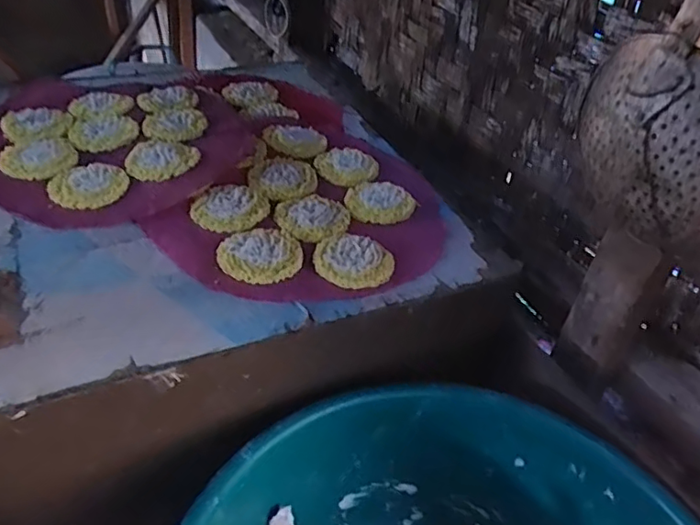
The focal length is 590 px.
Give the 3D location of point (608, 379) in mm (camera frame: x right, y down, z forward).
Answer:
(274, 124, 627)

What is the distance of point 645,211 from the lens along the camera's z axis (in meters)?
0.461

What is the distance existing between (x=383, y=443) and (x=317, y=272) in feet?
0.612

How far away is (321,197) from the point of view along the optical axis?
0.662 metres

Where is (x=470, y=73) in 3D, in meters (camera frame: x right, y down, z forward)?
(0.181, -0.284, 0.895)

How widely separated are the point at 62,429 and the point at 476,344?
386 millimetres

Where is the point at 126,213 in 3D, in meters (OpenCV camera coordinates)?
(-0.230, -0.051, 0.613)

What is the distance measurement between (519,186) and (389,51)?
1.249 feet

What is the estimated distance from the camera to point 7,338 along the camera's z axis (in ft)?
1.558

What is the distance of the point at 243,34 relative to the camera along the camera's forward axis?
62.99 inches

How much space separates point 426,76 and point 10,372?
77.5 cm

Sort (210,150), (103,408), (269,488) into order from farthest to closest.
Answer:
(210,150), (269,488), (103,408)

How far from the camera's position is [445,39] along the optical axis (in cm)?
92.3

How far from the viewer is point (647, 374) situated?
2.034 ft

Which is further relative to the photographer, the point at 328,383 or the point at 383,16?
the point at 383,16

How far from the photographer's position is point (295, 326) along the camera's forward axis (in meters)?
0.514

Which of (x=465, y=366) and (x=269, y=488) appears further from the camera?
(x=465, y=366)

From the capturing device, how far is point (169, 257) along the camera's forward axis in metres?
0.568

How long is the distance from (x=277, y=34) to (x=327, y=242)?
846mm

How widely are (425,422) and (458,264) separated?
160 mm

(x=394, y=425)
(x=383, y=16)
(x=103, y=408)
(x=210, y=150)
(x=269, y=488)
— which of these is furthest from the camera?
(x=383, y=16)

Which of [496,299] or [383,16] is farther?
[383,16]

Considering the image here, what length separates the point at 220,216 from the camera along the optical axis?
0.619 m
